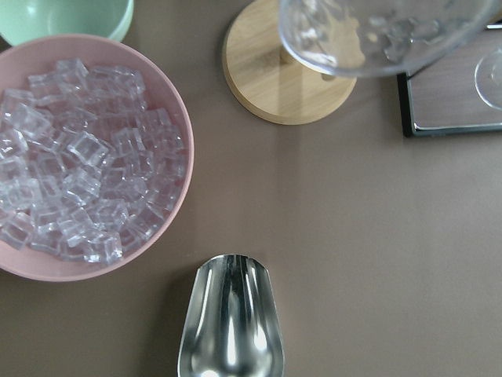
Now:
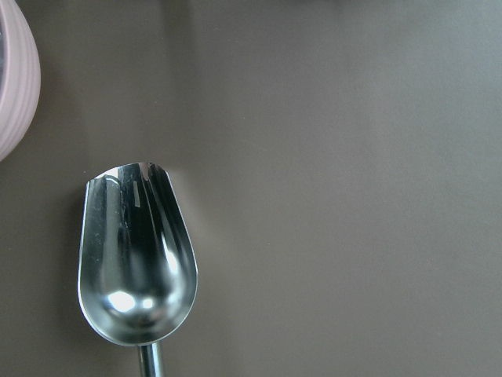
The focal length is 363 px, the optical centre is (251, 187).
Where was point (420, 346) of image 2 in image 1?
out of view
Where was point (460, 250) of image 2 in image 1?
out of view
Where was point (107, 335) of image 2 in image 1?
out of view
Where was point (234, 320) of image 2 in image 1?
out of view
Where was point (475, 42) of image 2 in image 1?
out of view
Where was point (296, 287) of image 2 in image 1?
out of view
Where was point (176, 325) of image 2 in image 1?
out of view
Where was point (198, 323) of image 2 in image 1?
out of view
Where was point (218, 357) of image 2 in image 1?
out of view
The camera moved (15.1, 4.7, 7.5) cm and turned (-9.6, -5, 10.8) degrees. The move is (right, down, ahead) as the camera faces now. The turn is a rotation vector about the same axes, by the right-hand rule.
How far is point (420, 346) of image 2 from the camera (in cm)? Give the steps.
Match in image 1: out of view, so can't triangulate
Estimated depth ≈ 32.9 cm
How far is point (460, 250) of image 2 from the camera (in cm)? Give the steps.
Match in image 1: out of view, so can't triangulate
Estimated depth ≈ 32.4 cm
